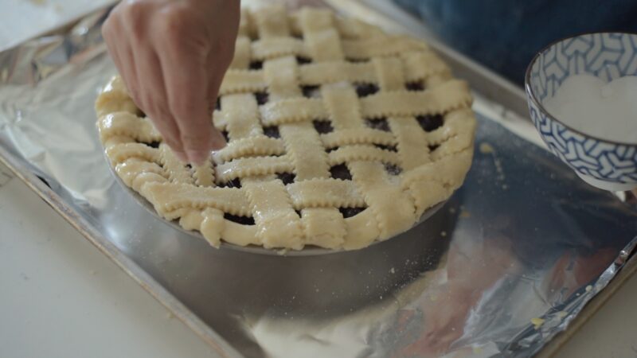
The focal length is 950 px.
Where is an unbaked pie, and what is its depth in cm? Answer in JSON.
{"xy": [306, 137], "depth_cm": 64.5}
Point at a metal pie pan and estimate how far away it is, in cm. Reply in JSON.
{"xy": [252, 248], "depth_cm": 57.9}
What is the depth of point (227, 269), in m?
0.624
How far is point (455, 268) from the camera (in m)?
0.629
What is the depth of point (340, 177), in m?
0.630
